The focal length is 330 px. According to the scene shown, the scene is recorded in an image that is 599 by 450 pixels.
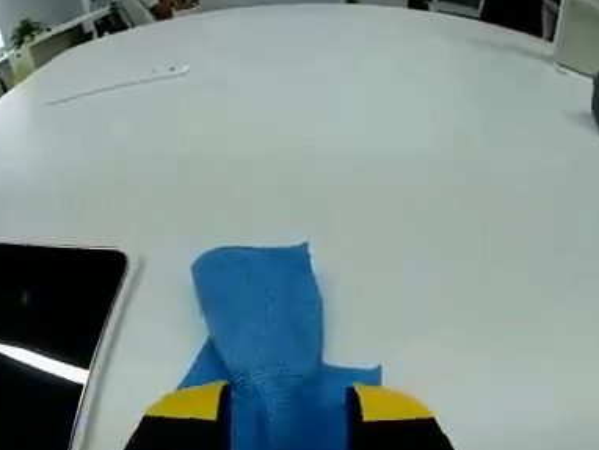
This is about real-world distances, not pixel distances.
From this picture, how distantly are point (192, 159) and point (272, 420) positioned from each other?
0.664 feet

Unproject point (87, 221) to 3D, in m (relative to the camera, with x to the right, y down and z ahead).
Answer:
(-0.156, -0.004, 0.207)

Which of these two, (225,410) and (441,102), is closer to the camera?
(225,410)

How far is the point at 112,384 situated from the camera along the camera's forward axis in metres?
0.128

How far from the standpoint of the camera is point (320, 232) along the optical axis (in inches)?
7.56

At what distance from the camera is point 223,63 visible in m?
0.405

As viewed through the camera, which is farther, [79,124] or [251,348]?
[79,124]

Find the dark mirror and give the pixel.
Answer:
(24, 345)

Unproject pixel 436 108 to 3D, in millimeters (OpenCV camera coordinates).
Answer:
(138, -116, 295)

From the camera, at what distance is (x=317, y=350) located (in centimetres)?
13.4

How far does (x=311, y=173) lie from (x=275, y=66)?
0.225 meters

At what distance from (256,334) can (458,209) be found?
0.499ft

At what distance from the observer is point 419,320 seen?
0.152 meters

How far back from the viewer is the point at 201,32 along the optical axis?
23.15 inches

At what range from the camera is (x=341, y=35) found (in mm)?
500

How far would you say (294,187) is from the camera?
0.721 feet

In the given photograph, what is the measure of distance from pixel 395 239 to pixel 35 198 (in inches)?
11.93

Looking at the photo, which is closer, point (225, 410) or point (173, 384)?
point (225, 410)

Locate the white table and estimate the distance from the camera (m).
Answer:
(408, 173), 0.226 m
